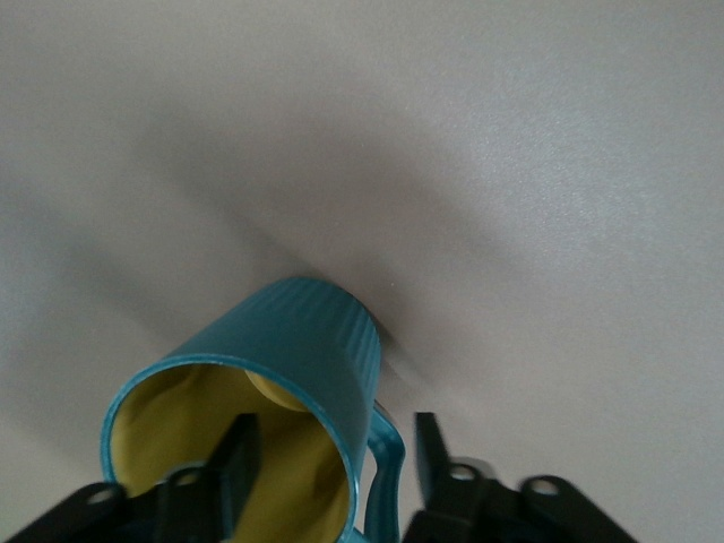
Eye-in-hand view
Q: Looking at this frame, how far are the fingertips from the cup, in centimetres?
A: Around 5.1 centimetres, I'd say.
